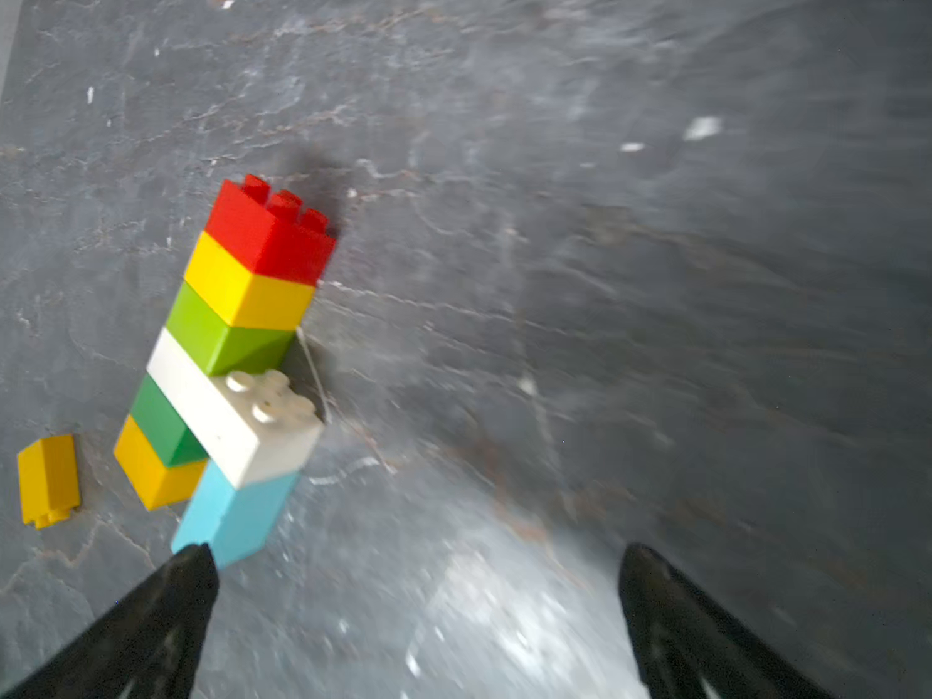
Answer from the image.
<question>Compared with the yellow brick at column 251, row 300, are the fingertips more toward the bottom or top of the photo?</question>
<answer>The fingertips are nearer the bottom of the photo than the yellow brick at column 251, row 300.</answer>
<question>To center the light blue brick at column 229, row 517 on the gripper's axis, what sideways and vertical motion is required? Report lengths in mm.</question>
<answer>The in-plane displacement from the gripper axis to the light blue brick at column 229, row 517 amounts to 65 millimeters to the left and 29 millimeters down.</answer>
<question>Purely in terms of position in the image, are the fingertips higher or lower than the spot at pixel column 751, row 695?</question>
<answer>In the image, the fingertips appear higher than the spot at pixel column 751, row 695.</answer>
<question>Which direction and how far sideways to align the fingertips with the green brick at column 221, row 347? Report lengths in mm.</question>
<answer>From here, 69 millimeters to the left.</answer>
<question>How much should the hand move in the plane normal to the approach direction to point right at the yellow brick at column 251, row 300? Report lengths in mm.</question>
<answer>Aligning the claw with the yellow brick at column 251, row 300 in the gripper frame takes 59 millimeters to the left and 31 millimeters up.</answer>
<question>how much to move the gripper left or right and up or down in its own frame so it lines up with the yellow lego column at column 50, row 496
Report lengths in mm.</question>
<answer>It's 202 millimeters to the left and 92 millimeters down in the gripper's frame.</answer>
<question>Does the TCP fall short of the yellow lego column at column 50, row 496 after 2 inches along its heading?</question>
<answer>yes</answer>
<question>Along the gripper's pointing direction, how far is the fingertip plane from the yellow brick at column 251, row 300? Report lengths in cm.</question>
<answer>6.7 centimeters more.</answer>
